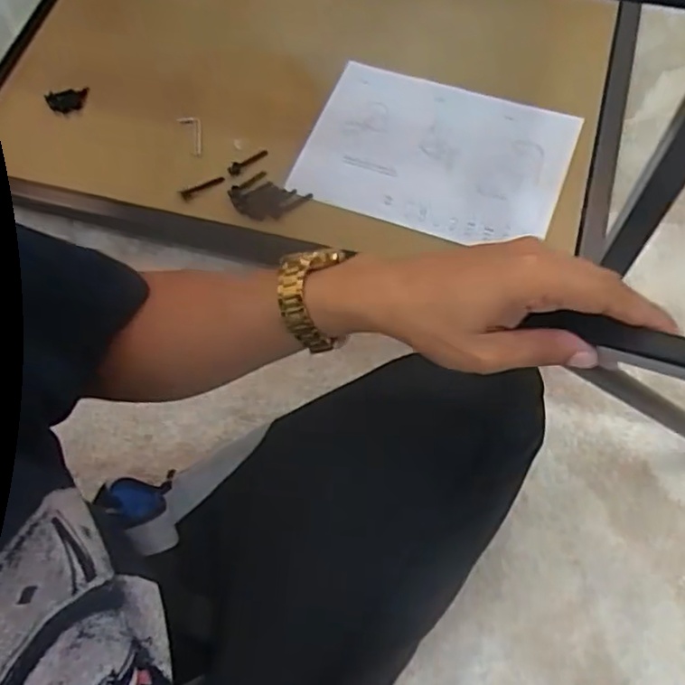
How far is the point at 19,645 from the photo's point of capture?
0.306m

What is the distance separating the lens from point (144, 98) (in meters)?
0.832

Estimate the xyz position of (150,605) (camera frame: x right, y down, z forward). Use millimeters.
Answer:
(-125, 171, 420)

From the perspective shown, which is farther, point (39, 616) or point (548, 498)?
point (548, 498)

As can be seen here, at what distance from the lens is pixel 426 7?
72.6 cm

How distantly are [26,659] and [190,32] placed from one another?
739 millimetres

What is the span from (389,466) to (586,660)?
0.277m

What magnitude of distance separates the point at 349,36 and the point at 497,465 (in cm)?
55.5

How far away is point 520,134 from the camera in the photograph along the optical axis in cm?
73.8

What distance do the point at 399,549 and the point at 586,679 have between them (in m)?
0.239

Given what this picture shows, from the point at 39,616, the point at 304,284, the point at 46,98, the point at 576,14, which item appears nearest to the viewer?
the point at 39,616

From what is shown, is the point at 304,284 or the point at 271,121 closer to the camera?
the point at 304,284

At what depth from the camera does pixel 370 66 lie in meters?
0.799

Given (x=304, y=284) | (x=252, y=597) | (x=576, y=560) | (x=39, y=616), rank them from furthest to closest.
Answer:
(x=576, y=560) > (x=252, y=597) > (x=304, y=284) > (x=39, y=616)

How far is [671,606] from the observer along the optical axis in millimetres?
602

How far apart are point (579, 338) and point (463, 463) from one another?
0.548 feet

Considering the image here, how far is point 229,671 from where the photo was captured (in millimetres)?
489

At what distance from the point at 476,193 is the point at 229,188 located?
0.920ft

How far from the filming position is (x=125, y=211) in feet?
2.425

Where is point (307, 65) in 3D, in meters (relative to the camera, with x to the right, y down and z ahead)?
(-0.044, -0.349, 0.813)

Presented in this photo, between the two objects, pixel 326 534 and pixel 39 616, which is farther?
pixel 326 534

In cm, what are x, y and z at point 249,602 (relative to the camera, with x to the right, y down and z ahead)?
(-7.1, 20.0, 49.7)

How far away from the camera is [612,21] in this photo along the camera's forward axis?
689mm
